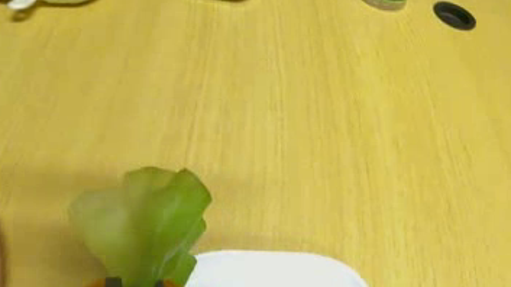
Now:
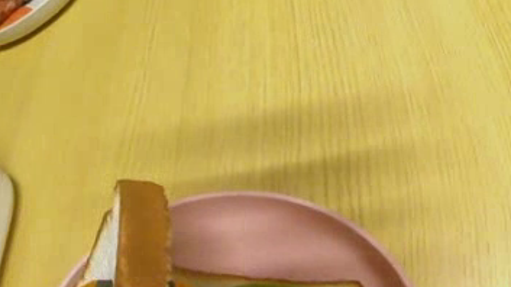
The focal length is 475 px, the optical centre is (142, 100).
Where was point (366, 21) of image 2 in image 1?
[85, 70]
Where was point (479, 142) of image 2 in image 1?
[111, 177]
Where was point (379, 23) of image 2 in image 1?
[93, 74]
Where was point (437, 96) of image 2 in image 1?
[99, 136]
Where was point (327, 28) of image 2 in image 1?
[55, 68]
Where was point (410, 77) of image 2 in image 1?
[88, 118]
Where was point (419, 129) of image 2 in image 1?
[71, 156]
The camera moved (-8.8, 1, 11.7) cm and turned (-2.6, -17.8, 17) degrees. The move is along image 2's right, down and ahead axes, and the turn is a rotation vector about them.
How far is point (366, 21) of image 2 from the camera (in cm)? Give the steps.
Same point in image 1: (85, 70)
Lens distortion: too large to triangulate
Depth ≈ 30.3 cm
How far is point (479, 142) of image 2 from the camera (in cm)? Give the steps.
Same point in image 1: (111, 177)
Lens distortion: too large to triangulate
Depth ≈ 21.5 cm
